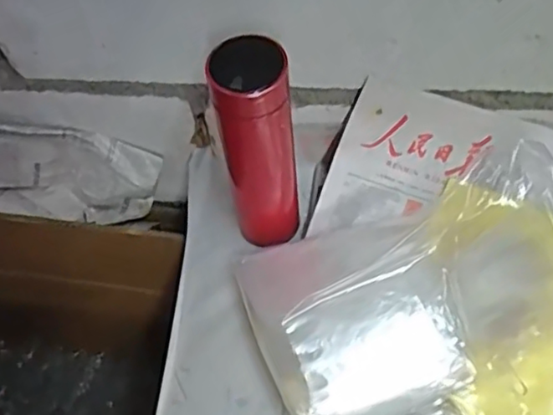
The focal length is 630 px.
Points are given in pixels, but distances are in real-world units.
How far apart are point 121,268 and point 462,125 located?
0.448 metres

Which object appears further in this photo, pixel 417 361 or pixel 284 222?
pixel 284 222

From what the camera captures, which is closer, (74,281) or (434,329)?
(434,329)

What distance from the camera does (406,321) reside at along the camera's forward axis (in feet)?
1.756

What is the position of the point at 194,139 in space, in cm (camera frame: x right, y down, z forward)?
(-9.3, -7.7, 70.5)

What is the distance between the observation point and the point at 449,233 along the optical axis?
21.73 inches

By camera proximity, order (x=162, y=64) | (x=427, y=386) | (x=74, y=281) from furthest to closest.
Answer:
(x=74, y=281) → (x=162, y=64) → (x=427, y=386)

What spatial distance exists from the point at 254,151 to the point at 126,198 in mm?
302

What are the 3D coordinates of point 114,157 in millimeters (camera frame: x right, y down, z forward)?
(-192, -59, 734)

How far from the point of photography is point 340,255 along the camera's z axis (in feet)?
1.886

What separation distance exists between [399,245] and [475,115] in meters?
0.171

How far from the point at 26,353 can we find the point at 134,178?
512 millimetres

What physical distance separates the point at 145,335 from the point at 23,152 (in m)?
0.433

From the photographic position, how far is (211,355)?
1.935 ft

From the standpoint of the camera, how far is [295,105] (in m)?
0.641

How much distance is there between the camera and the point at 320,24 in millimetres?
569

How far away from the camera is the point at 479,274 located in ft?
1.775

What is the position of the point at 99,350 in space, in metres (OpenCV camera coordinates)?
(-0.306, 0.249, 1.075)

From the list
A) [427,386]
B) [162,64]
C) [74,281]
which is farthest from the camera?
[74,281]

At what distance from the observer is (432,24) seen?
0.545 meters

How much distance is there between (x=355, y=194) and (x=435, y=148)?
0.302 ft

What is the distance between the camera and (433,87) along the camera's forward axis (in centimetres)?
60.2

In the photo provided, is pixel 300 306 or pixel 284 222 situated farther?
pixel 284 222
